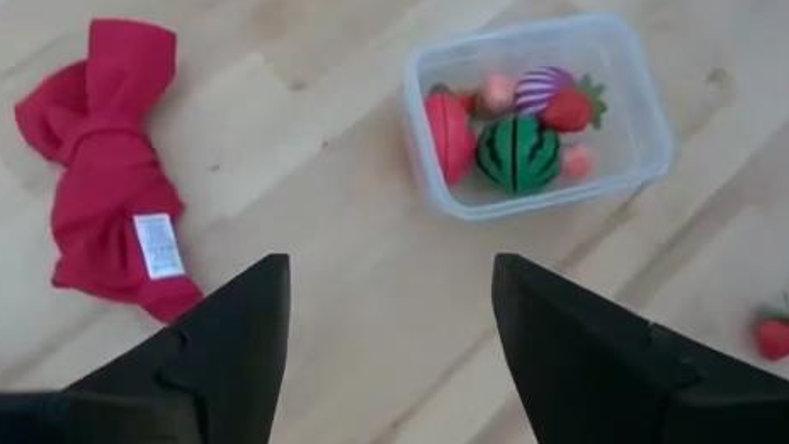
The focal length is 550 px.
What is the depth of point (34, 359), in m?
0.368
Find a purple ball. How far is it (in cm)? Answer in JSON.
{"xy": [539, 91], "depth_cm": 41.6}
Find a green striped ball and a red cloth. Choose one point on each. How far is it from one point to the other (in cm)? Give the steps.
Green striped ball: at (519, 153), depth ≈ 38.1 cm
Red cloth: at (102, 155), depth ≈ 34.5 cm
Gap in the image plane ≈ 27.3 cm
Depth gap = 38.1 - 34.5 = 3.6 cm
Total distance = √(gap in the image plane² + depth gap²) = √(27.3² + 3.6²) = 27.5 cm
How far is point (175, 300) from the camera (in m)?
0.356
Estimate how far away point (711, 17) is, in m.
0.501
